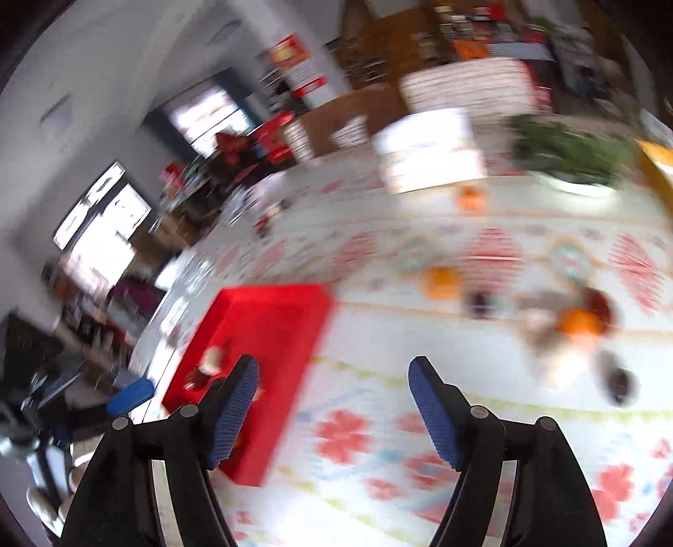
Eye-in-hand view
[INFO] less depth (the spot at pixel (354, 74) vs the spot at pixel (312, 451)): The spot at pixel (312, 451).
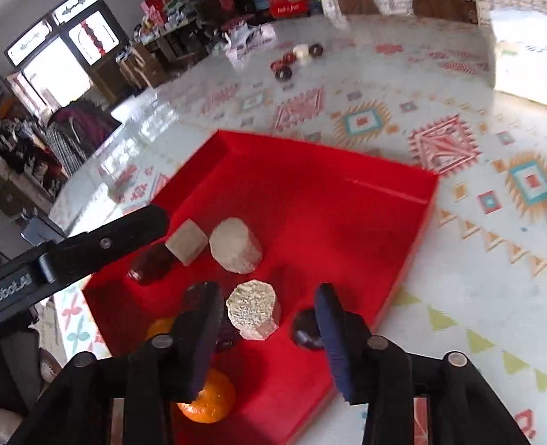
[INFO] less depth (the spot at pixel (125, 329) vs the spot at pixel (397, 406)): The spot at pixel (397, 406).
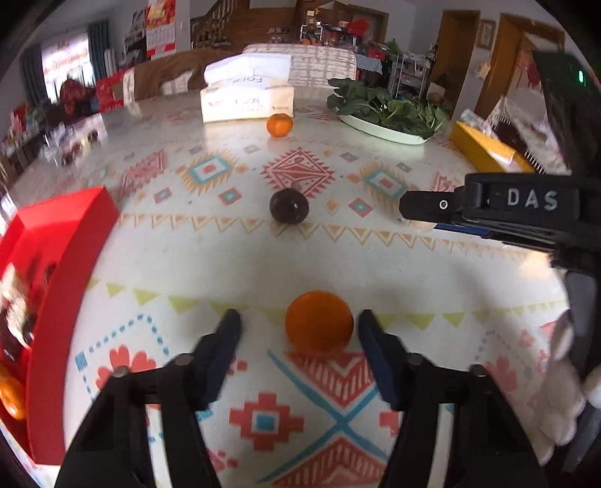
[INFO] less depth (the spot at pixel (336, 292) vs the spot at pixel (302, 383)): The spot at pixel (302, 383).
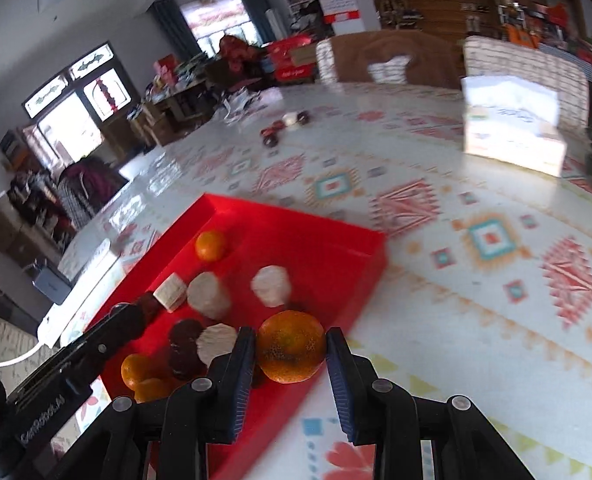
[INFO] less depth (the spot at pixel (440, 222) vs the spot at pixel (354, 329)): The spot at pixel (354, 329).
